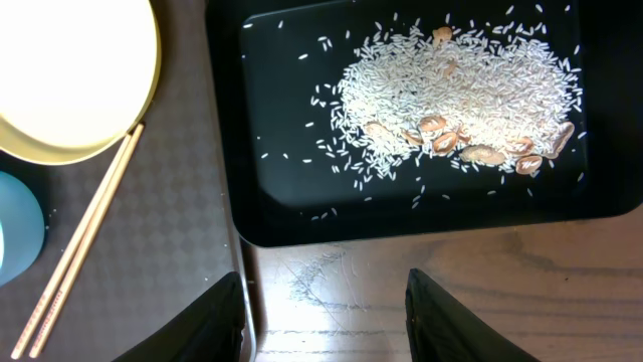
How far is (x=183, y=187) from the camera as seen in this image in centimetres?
27.3

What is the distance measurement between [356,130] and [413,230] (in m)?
0.087

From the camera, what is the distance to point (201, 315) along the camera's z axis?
7.0cm

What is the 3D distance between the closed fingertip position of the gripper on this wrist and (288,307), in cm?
19.6

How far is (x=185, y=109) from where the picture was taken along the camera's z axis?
0.268 meters

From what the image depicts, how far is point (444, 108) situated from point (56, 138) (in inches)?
12.77

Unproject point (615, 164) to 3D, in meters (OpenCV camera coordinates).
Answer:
(0.207, -0.011, 0.225)

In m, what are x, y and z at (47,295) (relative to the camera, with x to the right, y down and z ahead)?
(-0.247, 0.105, 0.295)

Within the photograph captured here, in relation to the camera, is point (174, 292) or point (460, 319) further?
point (174, 292)

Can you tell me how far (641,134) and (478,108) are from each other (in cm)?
9.8

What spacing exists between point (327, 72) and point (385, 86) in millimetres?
46

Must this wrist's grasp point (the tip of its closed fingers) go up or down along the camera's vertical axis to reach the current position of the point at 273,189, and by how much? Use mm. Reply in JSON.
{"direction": "up", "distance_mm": 27}

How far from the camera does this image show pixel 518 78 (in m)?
0.236

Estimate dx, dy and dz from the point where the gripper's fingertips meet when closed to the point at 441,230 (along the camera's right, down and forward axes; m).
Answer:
(0.086, 0.001, 0.131)

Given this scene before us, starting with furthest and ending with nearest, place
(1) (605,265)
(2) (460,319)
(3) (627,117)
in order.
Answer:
1. (1) (605,265)
2. (3) (627,117)
3. (2) (460,319)

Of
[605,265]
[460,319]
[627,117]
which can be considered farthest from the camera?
[605,265]

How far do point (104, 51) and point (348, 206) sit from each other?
0.785 feet

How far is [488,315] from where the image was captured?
0.258 meters

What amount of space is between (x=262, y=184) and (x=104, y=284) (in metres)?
0.172

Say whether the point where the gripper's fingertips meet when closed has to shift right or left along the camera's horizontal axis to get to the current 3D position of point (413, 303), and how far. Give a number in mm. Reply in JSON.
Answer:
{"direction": "right", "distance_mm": 24}

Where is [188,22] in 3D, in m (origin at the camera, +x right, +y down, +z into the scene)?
(-0.105, -0.127, 0.262)

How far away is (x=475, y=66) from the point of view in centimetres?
23.8

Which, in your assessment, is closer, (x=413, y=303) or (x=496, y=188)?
(x=413, y=303)

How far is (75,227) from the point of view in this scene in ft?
0.941

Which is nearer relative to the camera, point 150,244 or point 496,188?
point 496,188

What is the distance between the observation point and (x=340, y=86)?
0.826 ft

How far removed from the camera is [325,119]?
10.05 inches
